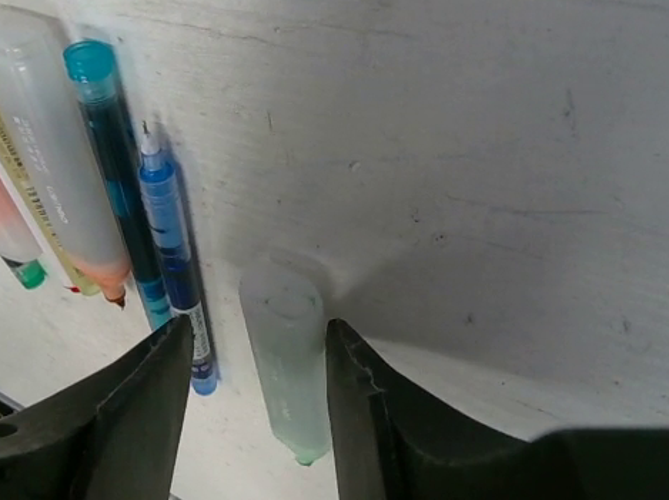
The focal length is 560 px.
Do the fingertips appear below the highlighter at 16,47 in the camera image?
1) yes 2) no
1
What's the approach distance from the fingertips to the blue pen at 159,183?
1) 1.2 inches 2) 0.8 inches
2
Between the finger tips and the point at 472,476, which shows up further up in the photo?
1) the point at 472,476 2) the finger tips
2
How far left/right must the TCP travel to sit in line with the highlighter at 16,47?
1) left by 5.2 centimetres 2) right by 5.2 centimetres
1
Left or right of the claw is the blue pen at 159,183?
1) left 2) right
1
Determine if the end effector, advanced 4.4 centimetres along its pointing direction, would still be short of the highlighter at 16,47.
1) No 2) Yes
1
